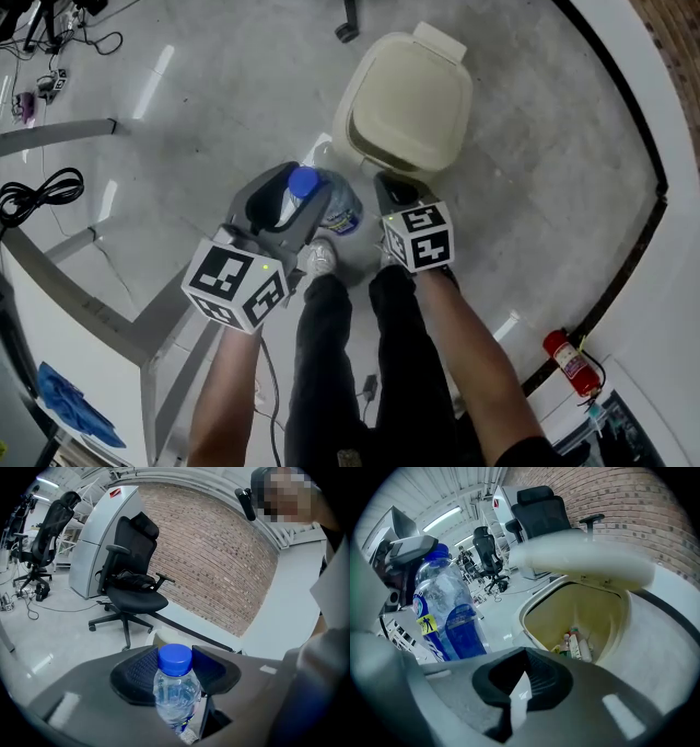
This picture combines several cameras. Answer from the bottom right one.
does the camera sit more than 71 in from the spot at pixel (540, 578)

Nope

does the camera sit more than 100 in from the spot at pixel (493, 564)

Nope

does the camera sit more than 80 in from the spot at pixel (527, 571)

Nope

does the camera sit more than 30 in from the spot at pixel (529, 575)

Yep

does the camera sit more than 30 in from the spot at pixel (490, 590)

Yep

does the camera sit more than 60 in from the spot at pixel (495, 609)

Nope

